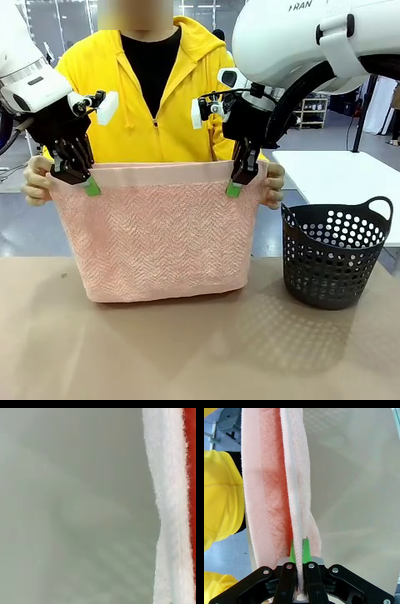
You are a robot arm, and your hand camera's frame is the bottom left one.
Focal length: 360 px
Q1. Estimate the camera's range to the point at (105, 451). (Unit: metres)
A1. Approx. 0.47 metres

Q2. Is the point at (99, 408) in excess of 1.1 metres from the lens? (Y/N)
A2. N

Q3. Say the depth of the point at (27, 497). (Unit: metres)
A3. Approx. 0.48 metres

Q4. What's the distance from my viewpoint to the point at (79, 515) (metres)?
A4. Approx. 0.48 metres

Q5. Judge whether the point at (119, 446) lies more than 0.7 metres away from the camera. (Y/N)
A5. N

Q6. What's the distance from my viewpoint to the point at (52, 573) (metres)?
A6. Approx. 0.48 metres

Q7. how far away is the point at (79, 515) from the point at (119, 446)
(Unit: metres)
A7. Approx. 0.10 metres

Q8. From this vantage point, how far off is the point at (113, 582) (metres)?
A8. Approx. 0.48 metres

